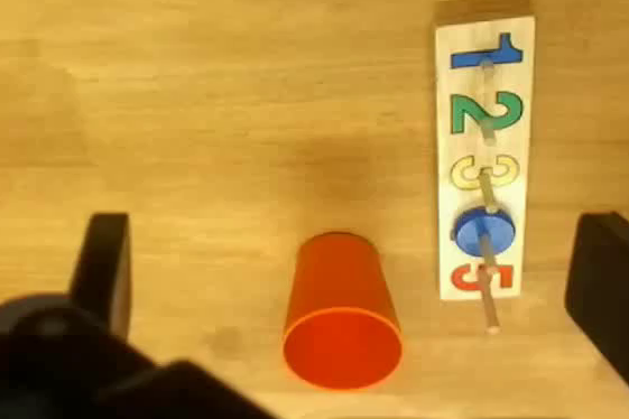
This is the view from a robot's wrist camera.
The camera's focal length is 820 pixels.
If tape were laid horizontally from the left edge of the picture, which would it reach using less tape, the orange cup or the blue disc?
The orange cup.
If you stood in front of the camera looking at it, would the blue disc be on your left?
Yes.
